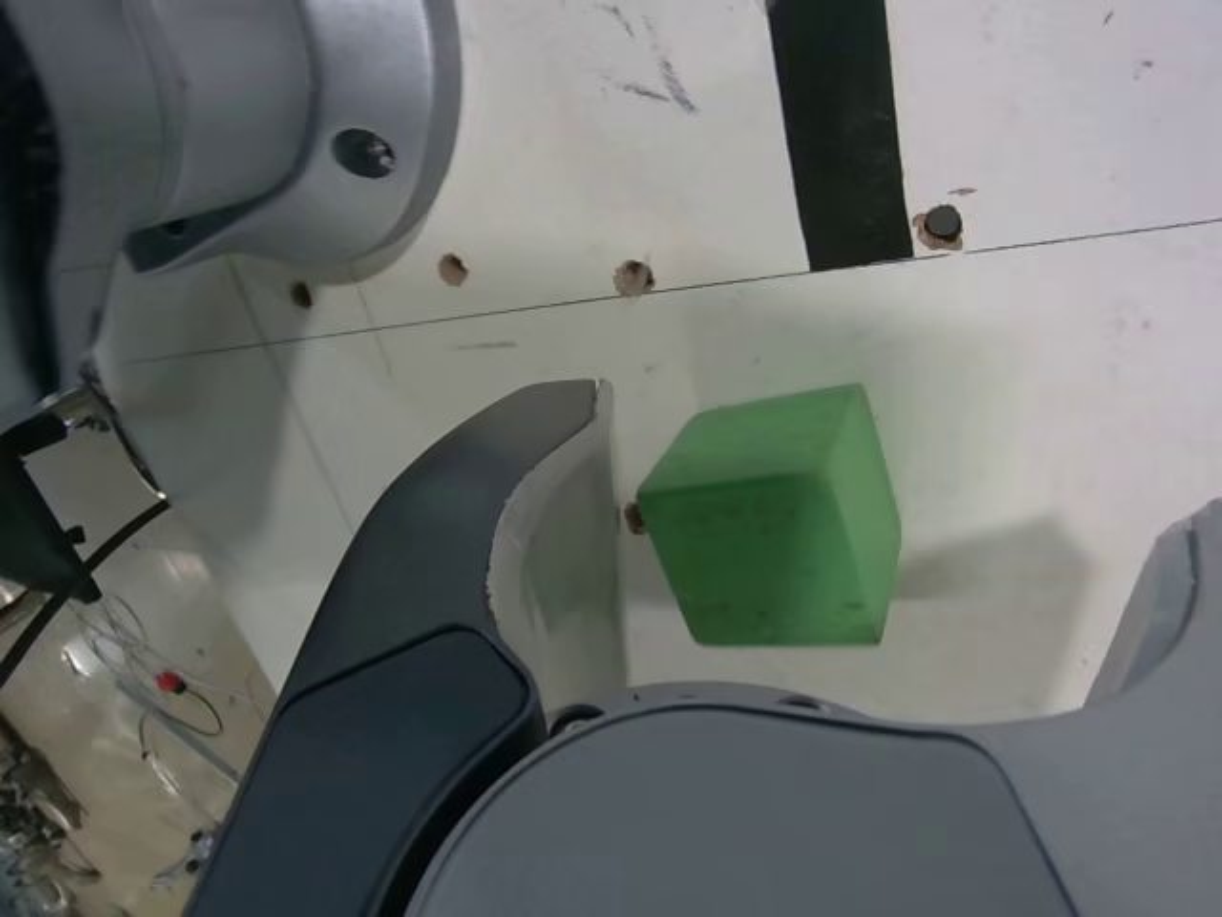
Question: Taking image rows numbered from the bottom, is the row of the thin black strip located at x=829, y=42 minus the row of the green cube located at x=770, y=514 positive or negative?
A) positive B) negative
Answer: A) positive

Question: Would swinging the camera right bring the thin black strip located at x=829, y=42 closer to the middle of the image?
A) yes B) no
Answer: A) yes

